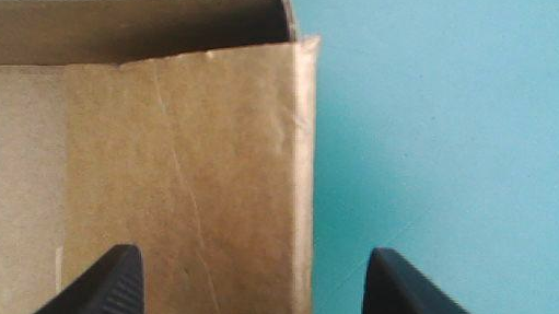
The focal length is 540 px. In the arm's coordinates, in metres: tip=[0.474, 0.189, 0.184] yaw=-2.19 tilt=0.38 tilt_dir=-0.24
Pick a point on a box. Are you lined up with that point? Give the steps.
Box: pixel (74, 125)
Where the gripper would land: (284, 221)
Gap right in the picture: about -0.084 m
Gap up in the picture: about 0.036 m
Picture right, in the arm's axes = (cos(yaw), sin(yaw)) = (cos(-2.19), sin(-2.19)) = (-0.580, -0.814)
Picture up, in the arm's axes = (-sin(yaw), cos(yaw)) = (0.814, -0.580)
Move = gap right * picture right + gap up * picture up = -0.084 * (-0.580, -0.814) + 0.036 * (0.814, -0.580) = (0.078, 0.047) m
Target = tip + move = (0.474, 0.189) + (0.078, 0.047) = (0.552, 0.236) m
Length of the move = sqrt(0.078^2 + 0.047^2) = 0.091 m
Lined up (within 0.02 m)? 0.091 >= 0.02, so no
